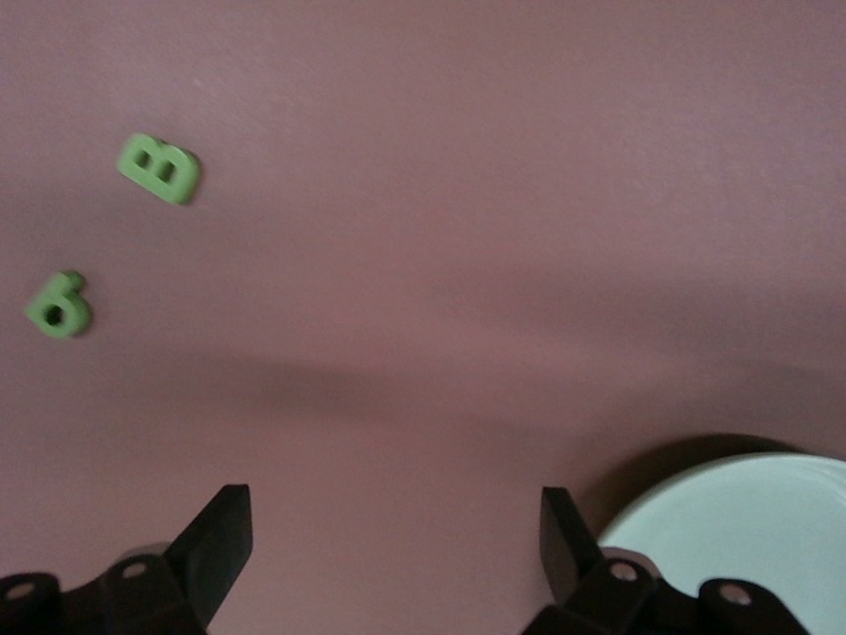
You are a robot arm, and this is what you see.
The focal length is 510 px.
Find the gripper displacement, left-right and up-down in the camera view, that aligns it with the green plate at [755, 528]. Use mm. right by 193 mm, down by 62 mm
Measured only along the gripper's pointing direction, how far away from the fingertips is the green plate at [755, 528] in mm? about 113 mm
